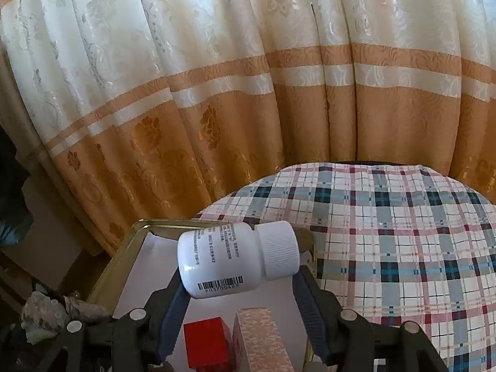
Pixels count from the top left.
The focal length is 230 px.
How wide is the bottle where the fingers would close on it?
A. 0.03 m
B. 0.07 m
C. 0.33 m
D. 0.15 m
A
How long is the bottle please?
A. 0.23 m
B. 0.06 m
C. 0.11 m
B
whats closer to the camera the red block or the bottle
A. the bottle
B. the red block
A
